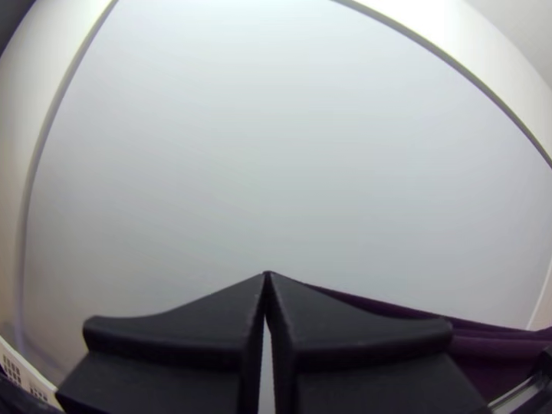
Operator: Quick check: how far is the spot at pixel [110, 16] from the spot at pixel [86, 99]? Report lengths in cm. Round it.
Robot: 28
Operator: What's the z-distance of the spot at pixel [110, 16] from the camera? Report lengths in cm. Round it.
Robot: 51
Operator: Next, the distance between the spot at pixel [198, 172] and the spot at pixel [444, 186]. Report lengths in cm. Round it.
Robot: 59
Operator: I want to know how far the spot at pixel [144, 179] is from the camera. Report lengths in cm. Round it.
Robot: 54
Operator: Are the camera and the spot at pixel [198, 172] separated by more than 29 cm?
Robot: yes
